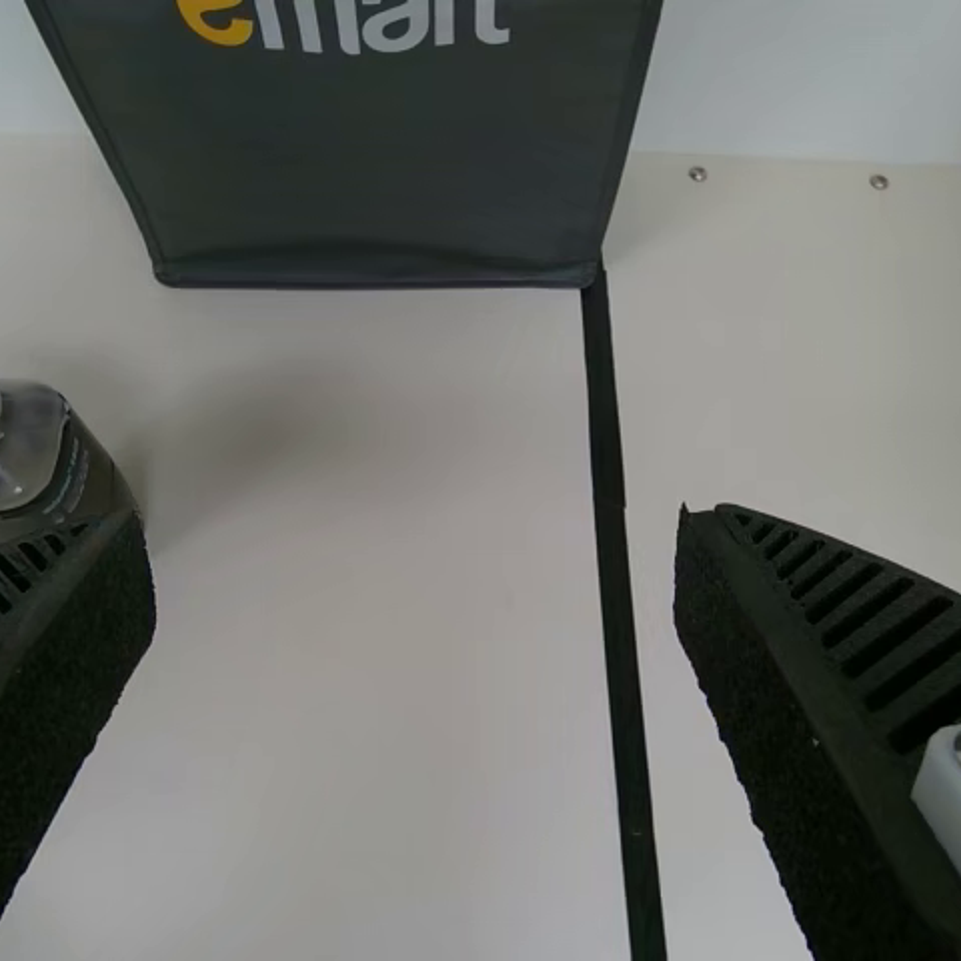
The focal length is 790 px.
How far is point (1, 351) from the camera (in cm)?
49.9
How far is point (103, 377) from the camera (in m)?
0.494
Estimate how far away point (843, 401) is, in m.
0.509
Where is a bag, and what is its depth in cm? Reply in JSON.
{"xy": [293, 141], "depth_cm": 41.4}
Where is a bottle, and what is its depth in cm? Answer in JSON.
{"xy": [3, 465], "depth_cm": 32.6}
